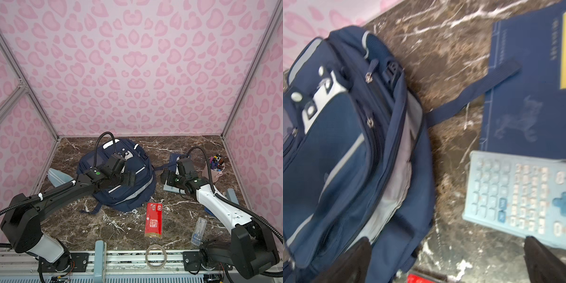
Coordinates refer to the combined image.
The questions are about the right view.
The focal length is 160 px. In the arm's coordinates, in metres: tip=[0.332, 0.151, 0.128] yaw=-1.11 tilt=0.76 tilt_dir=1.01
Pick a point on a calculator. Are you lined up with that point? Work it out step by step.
Calculator: pixel (539, 203)
Going straight down, the gripper lands at: (483, 201)
Gap right in the picture: about 0.058 m
Gap up in the picture: about 0.002 m
Picture right, in the arm's axes = (cos(yaw), sin(yaw)) = (cos(-1.11), sin(-1.11)) = (0.445, -0.896)
Picture up, in the arm's axes = (-sin(yaw), cos(yaw)) = (0.896, 0.445)
Move = gap right * picture right + gap up * picture up = 0.058 * (0.445, -0.896) + 0.002 * (0.896, 0.445) = (0.028, -0.051) m
New position = tip + move = (0.332, 0.151) + (0.028, -0.051) = (0.360, 0.100) m
Length of the move = sqrt(0.028^2 + (-0.051)^2) = 0.058 m
Lined up (within 0.02 m)? 0.058 >= 0.02, so no
